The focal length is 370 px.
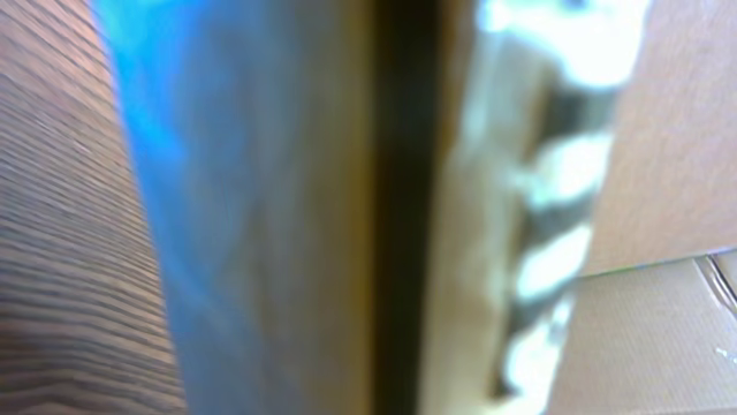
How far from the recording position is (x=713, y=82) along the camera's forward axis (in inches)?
10.88

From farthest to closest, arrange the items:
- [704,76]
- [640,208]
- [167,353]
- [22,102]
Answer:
[640,208] → [704,76] → [167,353] → [22,102]

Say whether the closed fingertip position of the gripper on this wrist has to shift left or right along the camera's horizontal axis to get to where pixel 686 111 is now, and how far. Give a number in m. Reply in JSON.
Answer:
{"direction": "right", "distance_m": 0.263}

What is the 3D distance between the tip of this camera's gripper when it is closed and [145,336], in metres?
0.101

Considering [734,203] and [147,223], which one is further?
[734,203]

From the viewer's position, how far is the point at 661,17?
0.755ft

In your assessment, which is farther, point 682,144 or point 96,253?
point 682,144

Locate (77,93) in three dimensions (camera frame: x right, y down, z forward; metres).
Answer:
(-0.115, -0.045, 0.148)

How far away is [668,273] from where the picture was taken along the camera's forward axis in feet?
1.882

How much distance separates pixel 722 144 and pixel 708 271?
13.09 inches

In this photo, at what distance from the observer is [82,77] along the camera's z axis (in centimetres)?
15.2

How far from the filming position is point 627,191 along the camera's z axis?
1.298 feet

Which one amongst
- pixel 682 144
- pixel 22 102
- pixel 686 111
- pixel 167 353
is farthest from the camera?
pixel 682 144

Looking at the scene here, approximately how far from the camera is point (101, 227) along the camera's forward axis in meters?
0.142

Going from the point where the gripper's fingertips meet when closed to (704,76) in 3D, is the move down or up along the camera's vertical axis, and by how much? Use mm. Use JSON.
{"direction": "up", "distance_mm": 129}

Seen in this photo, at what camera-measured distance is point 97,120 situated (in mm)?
153

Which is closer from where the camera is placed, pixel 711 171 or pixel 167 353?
pixel 167 353

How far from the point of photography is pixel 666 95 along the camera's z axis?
0.285 metres

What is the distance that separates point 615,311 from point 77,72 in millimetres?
694

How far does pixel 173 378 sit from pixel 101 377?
3.0cm

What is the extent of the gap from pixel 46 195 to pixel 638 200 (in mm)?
504

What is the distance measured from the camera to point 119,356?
0.134 meters

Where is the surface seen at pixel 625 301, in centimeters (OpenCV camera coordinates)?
(40.5, 14.8, 57.5)

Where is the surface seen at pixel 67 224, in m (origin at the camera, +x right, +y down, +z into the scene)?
(-0.105, 0.006, 0.130)

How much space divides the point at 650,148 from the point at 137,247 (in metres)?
0.407

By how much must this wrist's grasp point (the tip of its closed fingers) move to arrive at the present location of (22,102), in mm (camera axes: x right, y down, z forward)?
(-119, -71, 34)

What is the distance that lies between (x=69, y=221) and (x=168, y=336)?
5.8 centimetres
